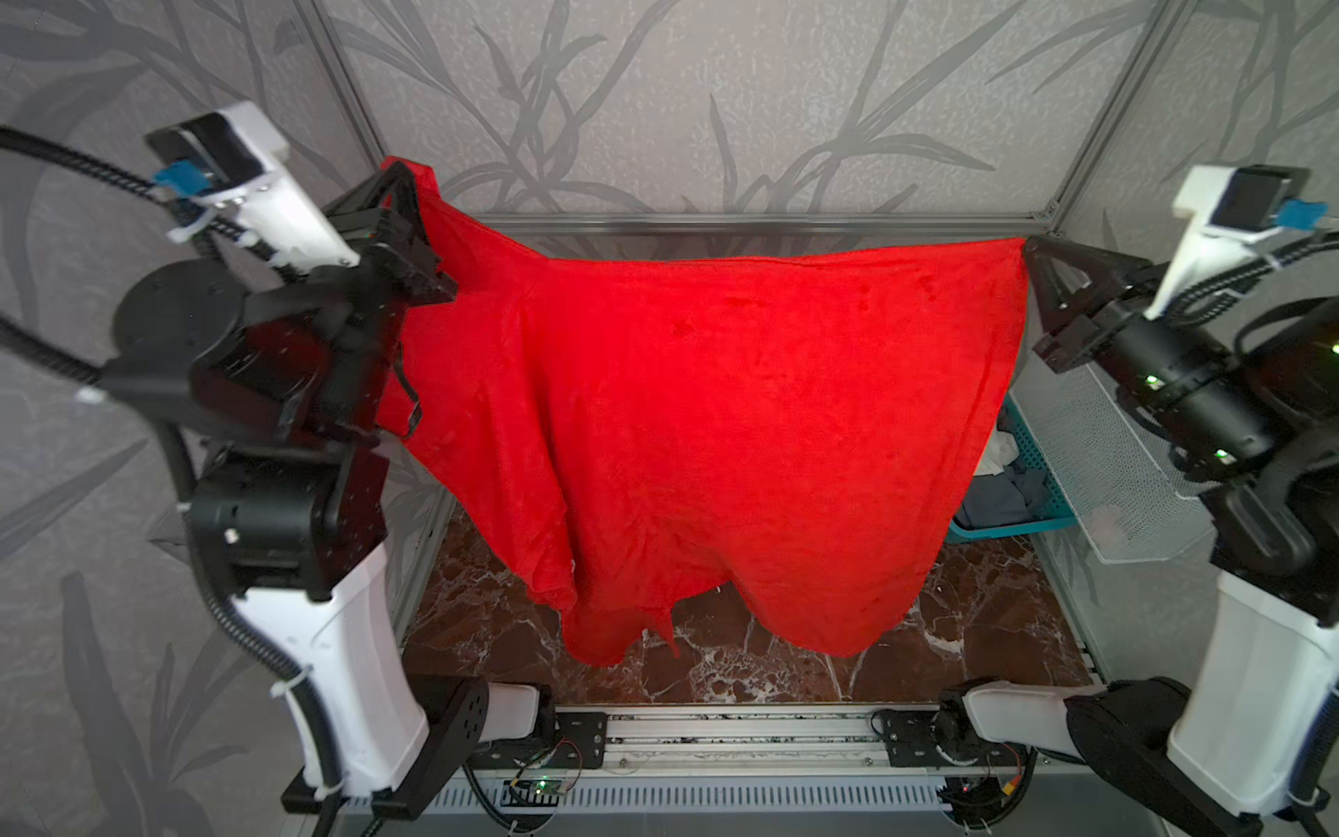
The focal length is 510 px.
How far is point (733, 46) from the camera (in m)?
0.782
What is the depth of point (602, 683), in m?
0.804
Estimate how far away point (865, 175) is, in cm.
93.5
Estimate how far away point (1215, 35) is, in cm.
69.0
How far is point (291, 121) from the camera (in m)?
0.717
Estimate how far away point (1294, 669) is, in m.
0.312
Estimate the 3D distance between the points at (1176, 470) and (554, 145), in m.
0.940
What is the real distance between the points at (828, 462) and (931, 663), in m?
0.559
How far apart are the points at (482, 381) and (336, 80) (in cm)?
68.3
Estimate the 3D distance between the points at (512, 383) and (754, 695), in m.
0.626
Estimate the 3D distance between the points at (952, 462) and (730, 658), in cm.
52.6
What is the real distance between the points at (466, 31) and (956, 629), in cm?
121.0
